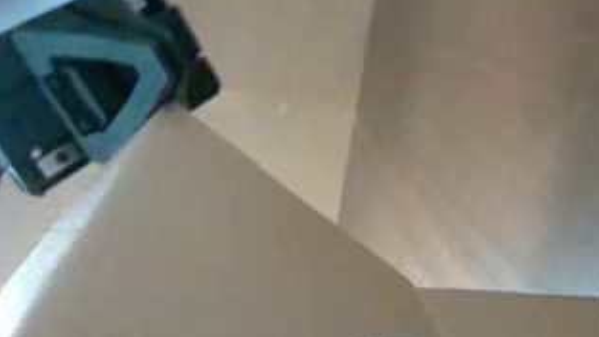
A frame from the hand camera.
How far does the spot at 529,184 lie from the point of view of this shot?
That's 377 millimeters.
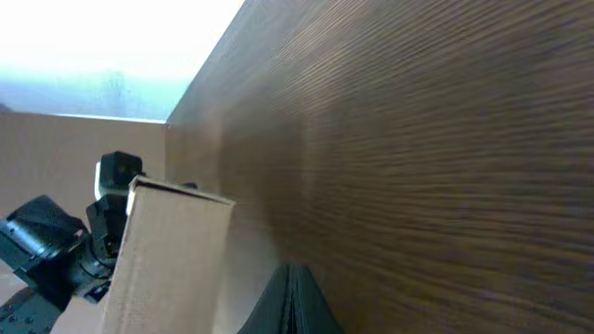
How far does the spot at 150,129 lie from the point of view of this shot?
That's 900 millimeters.
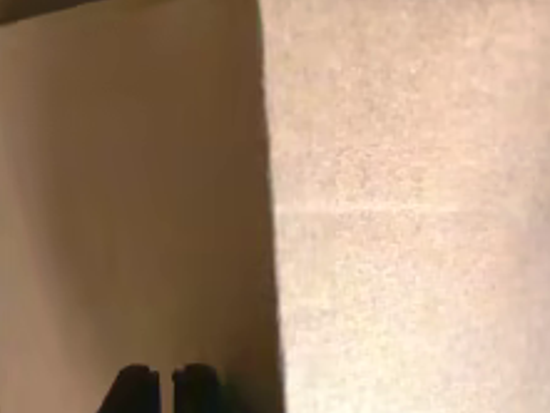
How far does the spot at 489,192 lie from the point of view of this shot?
That's 122 millimeters.
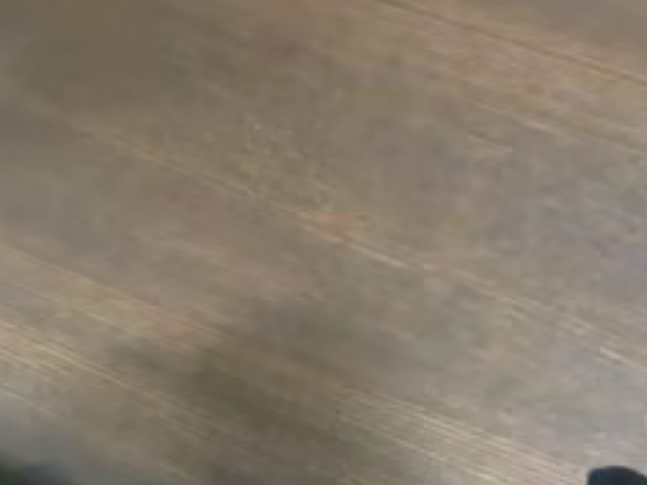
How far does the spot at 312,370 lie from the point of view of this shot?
That's 363 millimeters.
